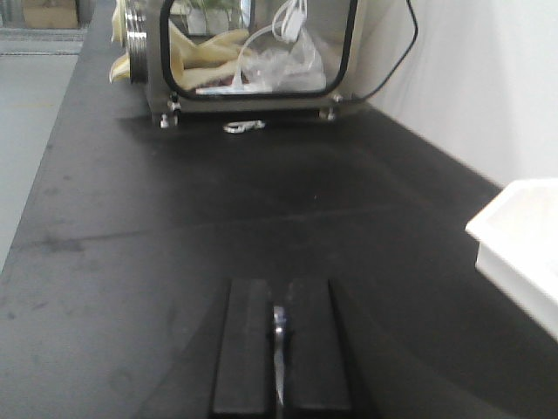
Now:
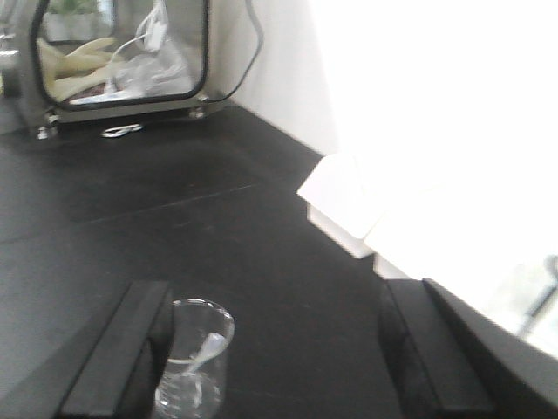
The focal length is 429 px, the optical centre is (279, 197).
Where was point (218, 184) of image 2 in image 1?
[348, 200]
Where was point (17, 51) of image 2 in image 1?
[147, 34]
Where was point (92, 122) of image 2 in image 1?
[215, 115]
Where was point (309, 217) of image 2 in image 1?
[477, 263]
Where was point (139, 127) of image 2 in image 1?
[263, 124]
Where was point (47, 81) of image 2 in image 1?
[173, 66]
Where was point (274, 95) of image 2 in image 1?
[425, 99]
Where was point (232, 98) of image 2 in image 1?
[369, 101]
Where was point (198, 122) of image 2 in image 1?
[328, 125]
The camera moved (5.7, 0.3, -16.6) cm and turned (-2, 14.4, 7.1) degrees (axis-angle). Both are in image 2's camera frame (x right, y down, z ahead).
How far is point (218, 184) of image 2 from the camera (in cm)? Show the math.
Match in image 1: (348, 200)
Lens distortion: small
Without the rotation = (348, 200) rotated by (2, -14.4, -7.1) degrees = (239, 183)
Parallax in x = 239 - 218 = 21 px
Pixels from centre = 239 - 279 = -40 px
Depth = (focal length * move right - pixels from centre * move ahead) / parallax = (429 * 5.7 - (-40) * (-16.6)) / 21 = (2445.3 - 664) / 21 = 1781.3 / 21 = 84.8 cm
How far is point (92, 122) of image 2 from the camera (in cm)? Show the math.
Match in image 1: (215, 115)
Lens distortion: small
Without the rotation = (215, 115) rotated by (2, -14.4, -7.1) degrees = (85, 109)
Parallax in y = 109 - 122 = -13 px
Pixels from centre = 109 - 197 = -88 px
Depth = (focal length * move down - pixels from centre * move ahead) / parallax = (429 * 0.3 - (-88) * (-16.6)) / (-13) = (128.7 - 1460.8) / (-13) = -1332.1 / (-13) = 102.5 cm
